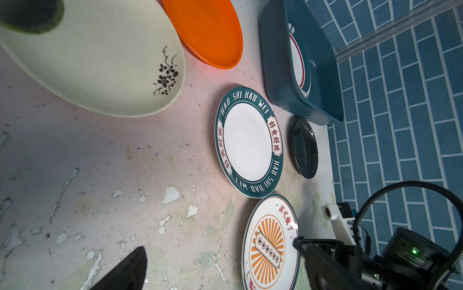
To bring the black plate at (304, 151) to the horizontal middle of the image, push it to the left.
Toward the black plate at (304, 151), the cream plate at (108, 61) must move in the image in this vertical direction: down.
direction to move the black plate at (304, 151) to reach the cream plate at (108, 61), left or right: left
